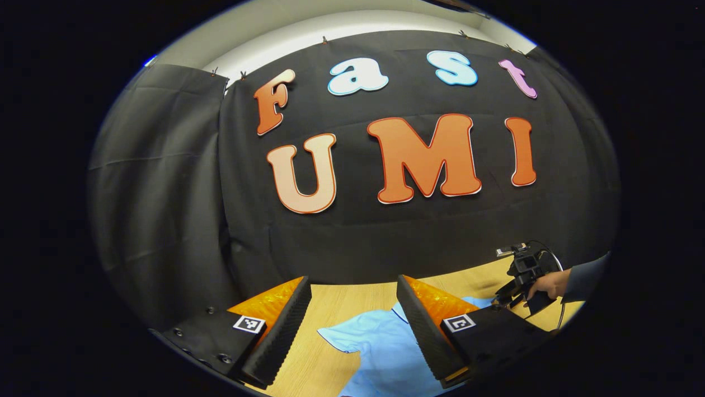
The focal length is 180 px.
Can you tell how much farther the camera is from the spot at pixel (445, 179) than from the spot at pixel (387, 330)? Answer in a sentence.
The depth of the spot at pixel (445, 179) exceeds that of the spot at pixel (387, 330) by 6.3 inches.
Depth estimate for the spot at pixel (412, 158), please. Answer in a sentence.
The distance from the camera to the spot at pixel (412, 158) is 21.3 inches.
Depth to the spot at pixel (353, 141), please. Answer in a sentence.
In this image, the depth of the spot at pixel (353, 141) is roughly 23.1 inches.
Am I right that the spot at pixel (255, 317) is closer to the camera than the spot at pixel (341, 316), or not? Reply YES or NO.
YES
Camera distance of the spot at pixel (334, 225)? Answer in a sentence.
Relative to the camera, the spot at pixel (334, 225) sits at a depth of 26.0 inches.
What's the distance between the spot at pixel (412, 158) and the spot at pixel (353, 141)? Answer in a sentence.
The distance separating the spot at pixel (412, 158) and the spot at pixel (353, 141) is roughly 8.2 inches.
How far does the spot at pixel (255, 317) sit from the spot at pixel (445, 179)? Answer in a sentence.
The 3D distance between the spot at pixel (445, 179) and the spot at pixel (255, 317) comes to 23.8 inches.
